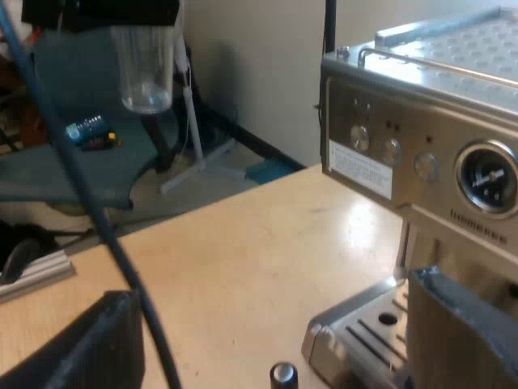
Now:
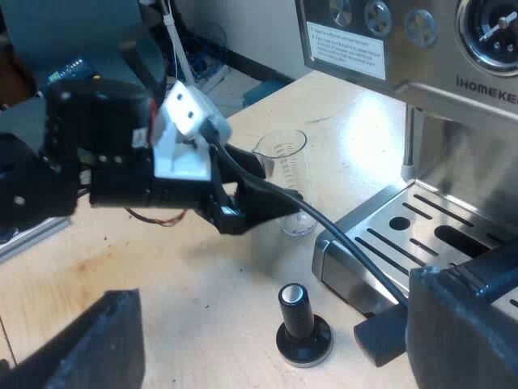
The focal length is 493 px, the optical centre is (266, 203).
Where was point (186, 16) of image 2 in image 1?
[203, 90]
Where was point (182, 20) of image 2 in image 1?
[198, 92]
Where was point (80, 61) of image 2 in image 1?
[99, 117]
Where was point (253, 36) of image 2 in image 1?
[263, 116]
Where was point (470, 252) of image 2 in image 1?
hidden
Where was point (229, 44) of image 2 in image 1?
[239, 120]
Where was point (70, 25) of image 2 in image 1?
[97, 84]
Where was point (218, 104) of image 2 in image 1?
[221, 174]
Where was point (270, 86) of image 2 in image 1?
[273, 165]
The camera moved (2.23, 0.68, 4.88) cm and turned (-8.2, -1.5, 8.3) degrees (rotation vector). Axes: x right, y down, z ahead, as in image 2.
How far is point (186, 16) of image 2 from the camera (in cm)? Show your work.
Same point in image 1: (203, 90)
Lens distortion: small
Without the rotation = (203, 90) rotated by (8.2, 1.5, -8.3) degrees = (192, 23)
Parallax in y = 23 − 16 = 7 px, too small to triangulate
Depth by eye ≈ 267.7 cm
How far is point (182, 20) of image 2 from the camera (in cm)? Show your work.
Same point in image 1: (198, 92)
Lens distortion: small
Without the rotation = (198, 92) rotated by (8.2, 1.5, -8.3) degrees = (187, 26)
Parallax in y = 26 − 20 = 6 px, too small to triangulate
Depth by eye ≈ 272.1 cm
